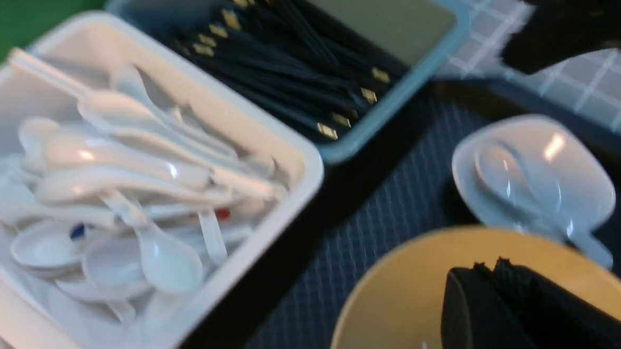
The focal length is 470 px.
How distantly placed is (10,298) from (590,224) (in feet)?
1.45

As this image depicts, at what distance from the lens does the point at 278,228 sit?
34.3cm

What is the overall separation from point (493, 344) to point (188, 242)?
0.33 metres

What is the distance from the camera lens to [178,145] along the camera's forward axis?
1.335 feet

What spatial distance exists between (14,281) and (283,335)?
0.20 m

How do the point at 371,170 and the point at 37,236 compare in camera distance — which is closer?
the point at 37,236

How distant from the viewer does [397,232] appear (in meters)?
0.44

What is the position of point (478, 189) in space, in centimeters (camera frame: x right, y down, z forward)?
(15.6, 1.4, 44.4)

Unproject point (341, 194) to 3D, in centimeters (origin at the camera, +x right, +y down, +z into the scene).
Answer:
(3.0, 2.0, 45.6)

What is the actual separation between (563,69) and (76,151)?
1.646ft

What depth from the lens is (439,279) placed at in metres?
0.37

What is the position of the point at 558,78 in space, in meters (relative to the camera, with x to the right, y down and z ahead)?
(0.271, -0.105, 0.525)

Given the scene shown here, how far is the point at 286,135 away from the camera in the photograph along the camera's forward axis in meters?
0.39

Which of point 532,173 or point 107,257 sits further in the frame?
point 532,173

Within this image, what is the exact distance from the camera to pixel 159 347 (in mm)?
306

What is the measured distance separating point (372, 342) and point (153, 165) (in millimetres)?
225

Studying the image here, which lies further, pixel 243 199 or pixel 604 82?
pixel 604 82

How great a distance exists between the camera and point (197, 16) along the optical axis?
562 mm

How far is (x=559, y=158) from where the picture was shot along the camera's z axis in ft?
1.49

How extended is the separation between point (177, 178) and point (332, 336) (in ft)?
0.60

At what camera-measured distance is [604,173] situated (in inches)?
16.95
